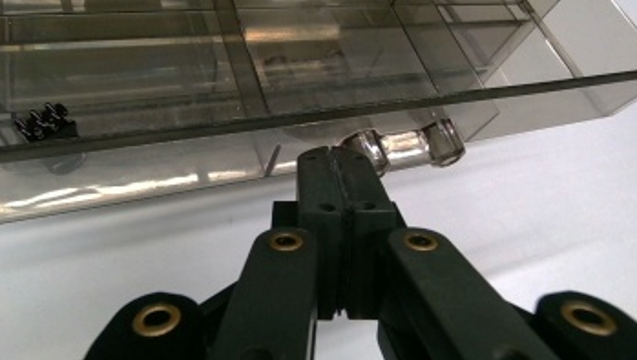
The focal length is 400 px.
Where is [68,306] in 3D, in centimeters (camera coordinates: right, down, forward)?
(-9.3, 4.7, 14.2)

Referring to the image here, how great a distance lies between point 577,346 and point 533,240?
0.171m

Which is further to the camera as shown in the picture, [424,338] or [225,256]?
[225,256]

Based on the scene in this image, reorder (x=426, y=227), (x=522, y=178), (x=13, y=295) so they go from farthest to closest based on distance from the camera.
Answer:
(x=522, y=178)
(x=426, y=227)
(x=13, y=295)

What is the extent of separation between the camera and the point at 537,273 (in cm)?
20.2

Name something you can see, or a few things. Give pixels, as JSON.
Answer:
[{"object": "small clear latch", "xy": [407, 145]}, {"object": "thin flat lid", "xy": [298, 121]}]

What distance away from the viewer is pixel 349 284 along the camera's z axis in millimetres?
87

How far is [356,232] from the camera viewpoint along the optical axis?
8.4cm

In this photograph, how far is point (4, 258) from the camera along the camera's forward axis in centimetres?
14.3

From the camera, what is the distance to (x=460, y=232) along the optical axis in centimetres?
19.9

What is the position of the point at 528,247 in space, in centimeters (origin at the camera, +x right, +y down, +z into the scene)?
(10.7, 3.5, 20.8)

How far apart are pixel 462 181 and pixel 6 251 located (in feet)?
0.689

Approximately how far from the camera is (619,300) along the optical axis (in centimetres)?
20.9

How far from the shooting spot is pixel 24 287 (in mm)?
141

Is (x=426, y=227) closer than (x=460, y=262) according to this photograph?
No

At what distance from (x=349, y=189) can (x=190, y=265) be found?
0.098 metres

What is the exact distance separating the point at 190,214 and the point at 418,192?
0.112m

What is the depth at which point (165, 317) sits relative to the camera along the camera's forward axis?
0.203 feet
